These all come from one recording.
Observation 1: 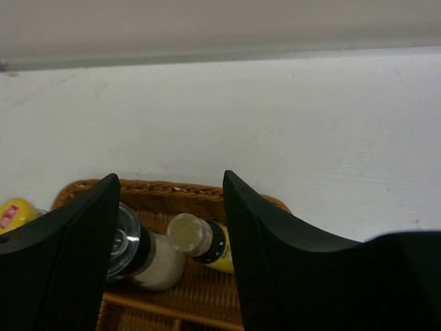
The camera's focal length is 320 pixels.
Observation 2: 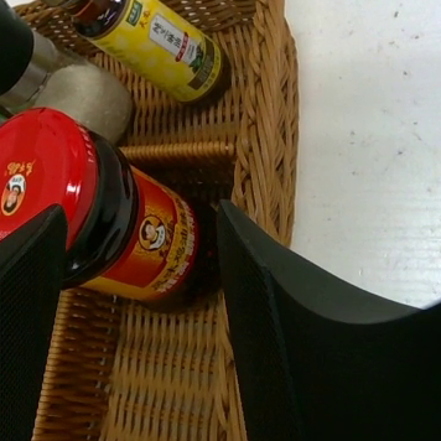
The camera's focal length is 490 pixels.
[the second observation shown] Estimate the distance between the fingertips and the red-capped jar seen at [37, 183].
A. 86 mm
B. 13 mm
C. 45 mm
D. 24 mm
C
